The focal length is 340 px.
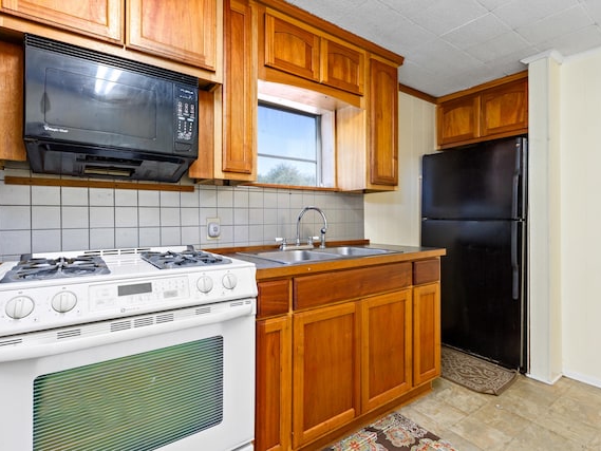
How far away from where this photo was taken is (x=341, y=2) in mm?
1861

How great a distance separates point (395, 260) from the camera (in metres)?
1.95

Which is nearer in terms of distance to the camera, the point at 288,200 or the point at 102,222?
the point at 102,222

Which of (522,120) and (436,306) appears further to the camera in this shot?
(522,120)

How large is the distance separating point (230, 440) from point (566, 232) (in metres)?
2.65

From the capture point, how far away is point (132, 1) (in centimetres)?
141

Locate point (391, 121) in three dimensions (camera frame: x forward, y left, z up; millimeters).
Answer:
(2485, -663, 755)

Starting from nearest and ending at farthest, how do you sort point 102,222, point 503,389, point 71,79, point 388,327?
point 71,79 < point 102,222 < point 388,327 < point 503,389

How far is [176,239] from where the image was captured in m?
1.84

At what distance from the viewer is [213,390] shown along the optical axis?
1318mm

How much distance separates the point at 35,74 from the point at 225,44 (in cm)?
83

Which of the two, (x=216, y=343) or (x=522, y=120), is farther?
(x=522, y=120)

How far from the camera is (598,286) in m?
2.37

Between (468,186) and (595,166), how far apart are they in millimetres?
802

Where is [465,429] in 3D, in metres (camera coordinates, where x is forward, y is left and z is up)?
(1.85, -0.90, -1.11)

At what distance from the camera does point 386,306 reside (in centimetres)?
192

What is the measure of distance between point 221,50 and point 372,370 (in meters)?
1.83

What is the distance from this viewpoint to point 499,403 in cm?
211

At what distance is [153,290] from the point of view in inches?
45.4

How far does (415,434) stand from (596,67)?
2702 mm

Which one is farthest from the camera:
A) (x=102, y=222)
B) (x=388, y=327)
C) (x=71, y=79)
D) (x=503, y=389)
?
(x=503, y=389)

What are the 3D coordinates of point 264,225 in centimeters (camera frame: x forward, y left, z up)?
(218, 23, 0)

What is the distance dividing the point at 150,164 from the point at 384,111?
1654 mm
